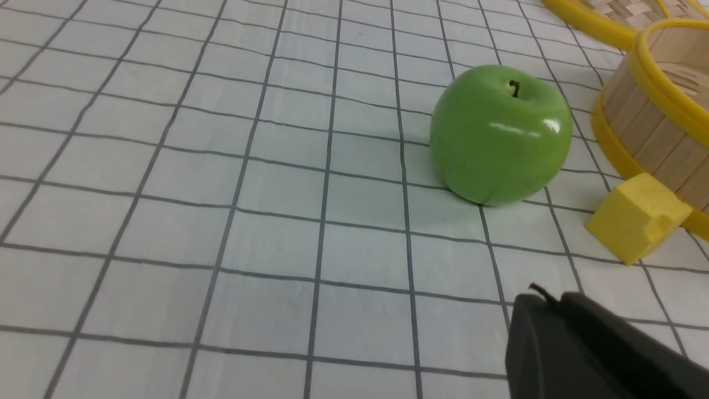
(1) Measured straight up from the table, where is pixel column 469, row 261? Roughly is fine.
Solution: around 0 in
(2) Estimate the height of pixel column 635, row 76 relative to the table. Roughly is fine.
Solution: around 2 in
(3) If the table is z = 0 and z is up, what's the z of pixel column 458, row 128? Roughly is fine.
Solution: around 2 in
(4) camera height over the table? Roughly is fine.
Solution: around 8 in
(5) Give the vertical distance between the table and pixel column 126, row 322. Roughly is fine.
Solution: around 0 in
